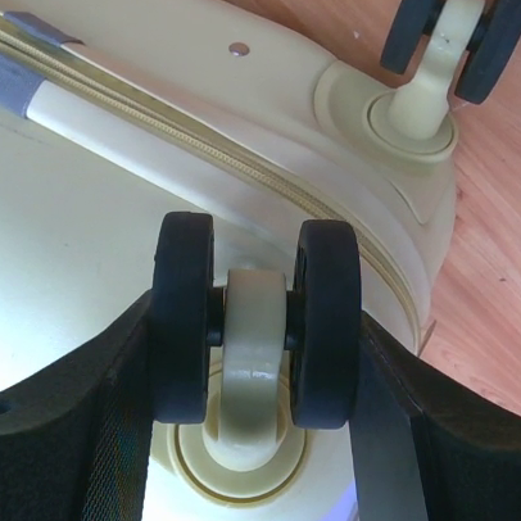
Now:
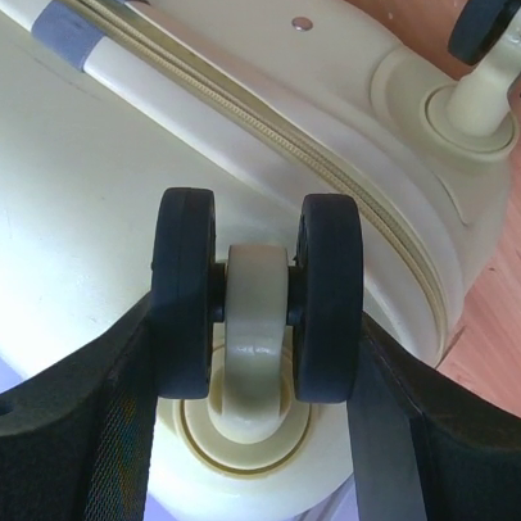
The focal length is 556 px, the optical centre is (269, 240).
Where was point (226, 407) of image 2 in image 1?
moved
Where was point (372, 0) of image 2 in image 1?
[334, 21]
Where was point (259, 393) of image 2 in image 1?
moved
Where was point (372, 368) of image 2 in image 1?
on the gripper
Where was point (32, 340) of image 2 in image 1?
hidden
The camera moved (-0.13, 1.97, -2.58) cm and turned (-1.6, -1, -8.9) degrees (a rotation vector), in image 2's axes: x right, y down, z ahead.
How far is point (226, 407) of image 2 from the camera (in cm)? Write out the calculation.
Match in image 1: it moved, so can't triangulate
Depth ≈ 13.7 cm
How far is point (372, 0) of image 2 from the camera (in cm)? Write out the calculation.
Match in image 1: (334, 21)
Lens distortion: small
With the camera's turn undone = (334, 21) rotated by (1.6, 1, 8.9) degrees = (379, 16)
Parallax in y = 16 − 0 = 16 px
Pixels from centre = 16 − 240 = -224 px
Depth = (focal length × move down − pixels from centre × move ahead) ÷ parallax = (556 × 1.97 − (-224) × (-2.58)) ÷ 16 = (1095.32 − 577.92) ÷ 16 = 517.4 ÷ 16 = 32.3 cm
